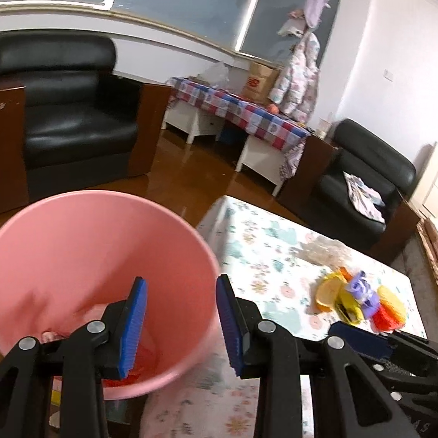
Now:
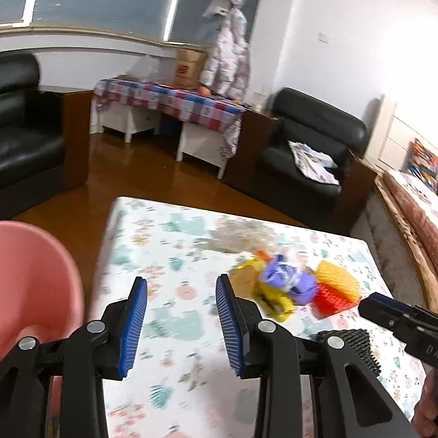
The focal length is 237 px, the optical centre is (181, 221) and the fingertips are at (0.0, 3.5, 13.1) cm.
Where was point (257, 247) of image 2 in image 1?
[337, 263]
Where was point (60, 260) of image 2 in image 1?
[192, 238]
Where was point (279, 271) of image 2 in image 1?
[360, 284]
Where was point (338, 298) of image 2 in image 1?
[391, 318]
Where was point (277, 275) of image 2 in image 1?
[359, 287]
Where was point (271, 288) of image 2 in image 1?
[352, 298]
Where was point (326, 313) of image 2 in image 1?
[382, 328]
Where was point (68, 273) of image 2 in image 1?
[207, 256]
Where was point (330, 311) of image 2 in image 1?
[385, 327]
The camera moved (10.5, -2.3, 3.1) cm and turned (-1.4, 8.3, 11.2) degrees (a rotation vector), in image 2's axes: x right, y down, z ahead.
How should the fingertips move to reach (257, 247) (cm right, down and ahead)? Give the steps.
Match in image 1: (337, 263)
Lens distortion: too large to triangulate
Depth ~ 31.9 cm
Right of the camera ~ 10.7 cm
Down from the camera ~ 3.5 cm
Offset = (right, down, depth) - fingertips = (10.7, 3.5, 31.9) - (0.0, 3.5, 13.1) = (10.7, 0.0, 18.8) cm
Between the fingers? no
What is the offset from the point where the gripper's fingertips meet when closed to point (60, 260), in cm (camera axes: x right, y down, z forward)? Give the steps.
Match in image 1: (192, 238)
Lens distortion: too large to triangulate
Depth ~ 21.7 cm
Right of the camera ~ -12.3 cm
Down from the camera ~ 3.9 cm
Offset = (right, down, depth) - fingertips = (-12.3, 3.9, 21.7) - (0.0, 3.5, 13.1) = (-12.3, 0.4, 8.6) cm
Between the fingers? no
